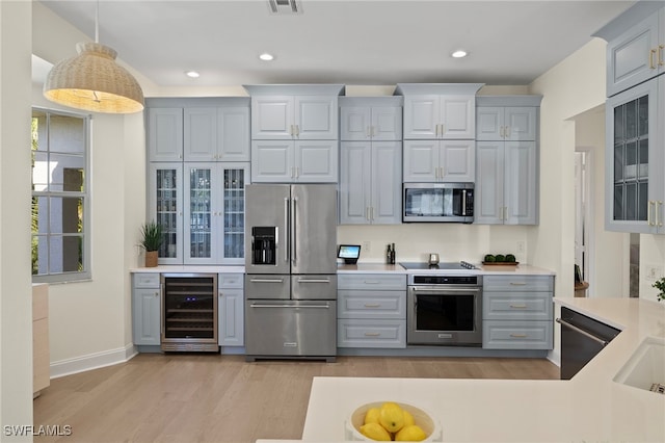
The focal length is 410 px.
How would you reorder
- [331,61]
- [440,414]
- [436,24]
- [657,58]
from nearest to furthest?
[440,414], [657,58], [436,24], [331,61]

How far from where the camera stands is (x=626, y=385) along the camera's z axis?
1355mm

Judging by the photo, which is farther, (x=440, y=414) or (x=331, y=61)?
(x=331, y=61)

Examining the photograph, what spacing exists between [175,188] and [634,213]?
13.3ft

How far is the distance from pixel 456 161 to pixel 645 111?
1.99 m

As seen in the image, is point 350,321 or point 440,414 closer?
point 440,414

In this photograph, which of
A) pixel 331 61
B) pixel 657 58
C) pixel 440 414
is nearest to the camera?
pixel 440 414

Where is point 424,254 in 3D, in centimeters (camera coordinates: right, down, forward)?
(104, 37, 463)

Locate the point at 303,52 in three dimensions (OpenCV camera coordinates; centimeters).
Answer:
(-26, -152, 367)

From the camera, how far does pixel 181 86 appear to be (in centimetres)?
467

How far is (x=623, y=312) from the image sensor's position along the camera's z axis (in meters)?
2.32

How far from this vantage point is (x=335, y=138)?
4180 mm

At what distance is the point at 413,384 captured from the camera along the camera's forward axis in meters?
1.38

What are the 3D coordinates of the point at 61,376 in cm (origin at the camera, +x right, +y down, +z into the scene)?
(-233, 134, 353)

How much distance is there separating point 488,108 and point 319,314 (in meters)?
2.75

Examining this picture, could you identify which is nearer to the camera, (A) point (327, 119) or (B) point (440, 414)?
(B) point (440, 414)

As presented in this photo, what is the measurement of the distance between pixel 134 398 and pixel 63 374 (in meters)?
0.90

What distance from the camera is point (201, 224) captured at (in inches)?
174

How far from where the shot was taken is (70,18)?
3.15 meters

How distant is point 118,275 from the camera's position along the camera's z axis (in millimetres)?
3934

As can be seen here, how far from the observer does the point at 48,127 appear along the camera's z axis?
3510mm

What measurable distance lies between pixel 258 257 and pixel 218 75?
196 centimetres

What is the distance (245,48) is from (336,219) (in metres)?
1.75
